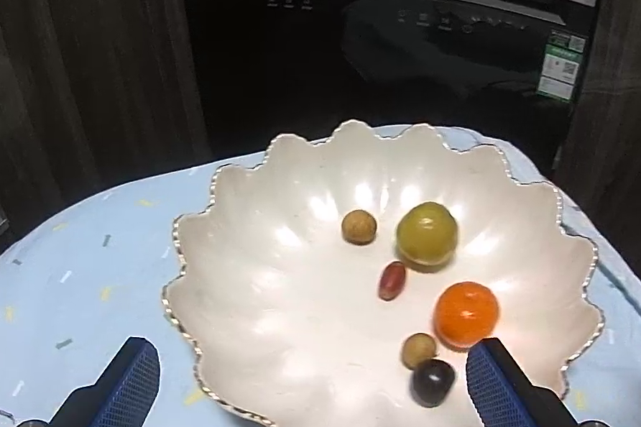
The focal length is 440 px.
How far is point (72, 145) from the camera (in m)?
0.59
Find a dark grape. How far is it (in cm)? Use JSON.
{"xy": [432, 382], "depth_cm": 24.1}
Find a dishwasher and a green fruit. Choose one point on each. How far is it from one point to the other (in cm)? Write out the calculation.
Dishwasher: at (389, 52), depth ~ 53.5 cm
Green fruit: at (425, 236), depth ~ 31.0 cm
Gap in the image plane ~ 23.2 cm
Depth gap = 53.5 - 31.0 = 22.5 cm
Straight-line distance = sqrt(gap in the image plane**2 + depth gap**2) = sqrt(23.2**2 + 22.5**2) = 32.3 cm
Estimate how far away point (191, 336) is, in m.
0.24
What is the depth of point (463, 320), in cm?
26.5
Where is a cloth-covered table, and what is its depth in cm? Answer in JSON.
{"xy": [88, 310], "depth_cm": 31.8}
